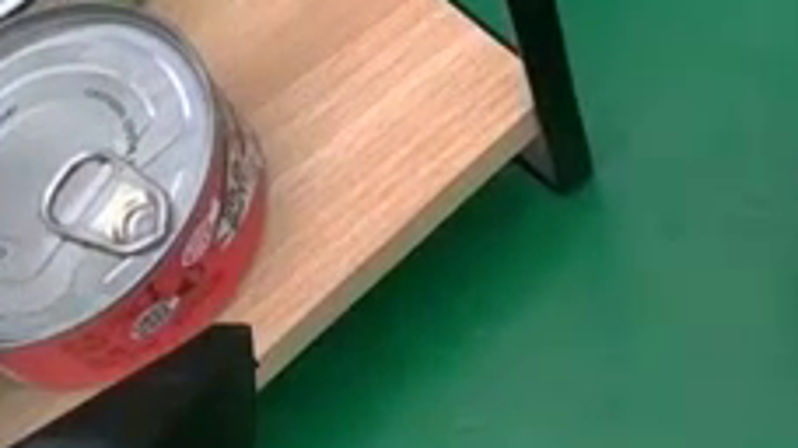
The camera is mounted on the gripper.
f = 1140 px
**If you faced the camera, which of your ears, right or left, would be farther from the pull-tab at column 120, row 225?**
Left

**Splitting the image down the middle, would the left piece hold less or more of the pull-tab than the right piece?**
More

